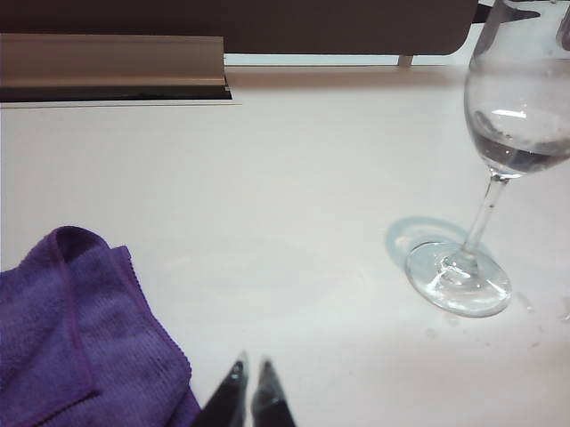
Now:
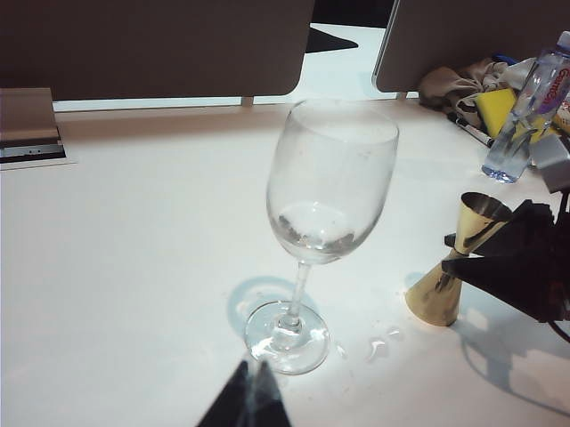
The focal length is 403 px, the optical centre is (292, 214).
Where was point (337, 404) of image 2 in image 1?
[523, 357]
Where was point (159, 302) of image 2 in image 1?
[315, 224]
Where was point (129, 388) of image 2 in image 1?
[285, 292]
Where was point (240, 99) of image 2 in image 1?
[397, 58]
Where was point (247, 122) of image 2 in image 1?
[404, 80]
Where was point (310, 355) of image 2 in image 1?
[487, 300]
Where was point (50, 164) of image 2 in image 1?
[218, 103]
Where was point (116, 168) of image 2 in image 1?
[275, 111]
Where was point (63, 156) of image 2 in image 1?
[230, 98]
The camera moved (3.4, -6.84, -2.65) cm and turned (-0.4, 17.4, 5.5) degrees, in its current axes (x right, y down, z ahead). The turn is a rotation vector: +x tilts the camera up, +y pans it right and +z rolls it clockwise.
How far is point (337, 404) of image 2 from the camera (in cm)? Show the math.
In image 1: (523, 357)
Lens distortion: small
With the camera's turn undone = (523, 357) rotated by (0.4, -17.4, -5.5) degrees = (391, 323)
Disparity in y = 323 - 404 = -81 px
Pixels from centre = 323 - 214 = 109 px
Depth = (focal length * move down - pixels from centre * move ahead) / disparity = (403 * (-6.84) - 109 * (-2.65)) / (-81) = (-2756.52 - (-288.85)) / (-81) = -2467.67 / (-81) = 30.5 cm
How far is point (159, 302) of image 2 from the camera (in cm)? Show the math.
In image 1: (315, 224)
Lens distortion: small
With the camera's turn undone = (315, 224) rotated by (0.4, -17.4, -5.5) degrees = (191, 225)
Disparity in y = 225 - 302 = -77 px
Pixels from centre = 225 - 214 = 11 px
Depth = (focal length * move down - pixels from centre * move ahead) / disparity = (403 * (-6.84) - 11 * (-2.65)) / (-77) = (-2756.52 - (-29.15)) / (-77) = -2727.37 / (-77) = 35.4 cm
